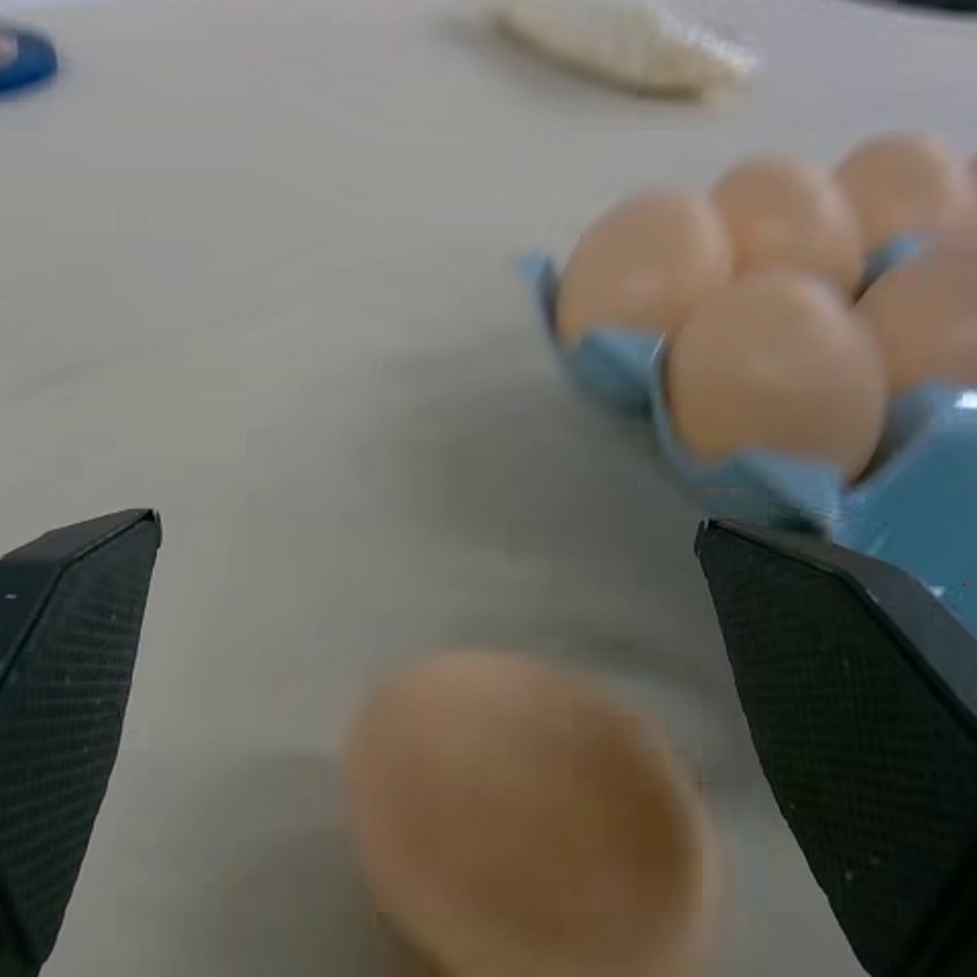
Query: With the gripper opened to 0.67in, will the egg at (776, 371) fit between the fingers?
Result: No.
